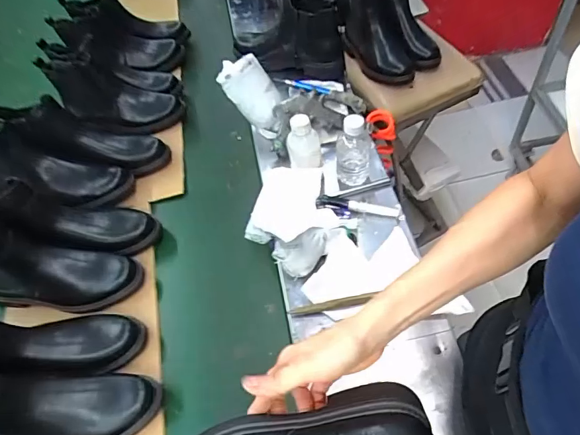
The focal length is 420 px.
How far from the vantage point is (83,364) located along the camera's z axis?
0.632 m

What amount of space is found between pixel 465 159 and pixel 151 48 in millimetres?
1616

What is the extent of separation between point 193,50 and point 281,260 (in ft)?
2.708

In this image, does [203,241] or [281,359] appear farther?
[203,241]

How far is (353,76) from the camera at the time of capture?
103.2 cm

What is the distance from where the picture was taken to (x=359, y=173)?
75.7 centimetres

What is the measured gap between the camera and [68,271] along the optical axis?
722 millimetres

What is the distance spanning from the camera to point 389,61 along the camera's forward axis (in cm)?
95.1

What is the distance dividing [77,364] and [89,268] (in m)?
0.165

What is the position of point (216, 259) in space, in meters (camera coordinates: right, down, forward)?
(-0.133, 0.080, 0.794)

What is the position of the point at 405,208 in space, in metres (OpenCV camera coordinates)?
(0.415, -0.030, 1.446)

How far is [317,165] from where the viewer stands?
0.732 m

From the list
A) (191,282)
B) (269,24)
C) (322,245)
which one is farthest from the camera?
(269,24)

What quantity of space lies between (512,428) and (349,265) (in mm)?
357

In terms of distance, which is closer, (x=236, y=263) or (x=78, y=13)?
(x=236, y=263)

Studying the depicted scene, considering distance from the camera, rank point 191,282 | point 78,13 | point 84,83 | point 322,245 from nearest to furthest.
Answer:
point 322,245 < point 191,282 < point 84,83 < point 78,13

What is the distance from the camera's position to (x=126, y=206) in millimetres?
861

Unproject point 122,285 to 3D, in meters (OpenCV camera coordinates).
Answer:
(-0.277, 0.116, 0.732)

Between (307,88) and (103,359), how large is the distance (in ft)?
2.100

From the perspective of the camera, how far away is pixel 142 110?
0.977 meters

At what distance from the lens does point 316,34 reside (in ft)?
3.123

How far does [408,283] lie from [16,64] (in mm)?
1333

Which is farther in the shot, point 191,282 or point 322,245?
point 191,282
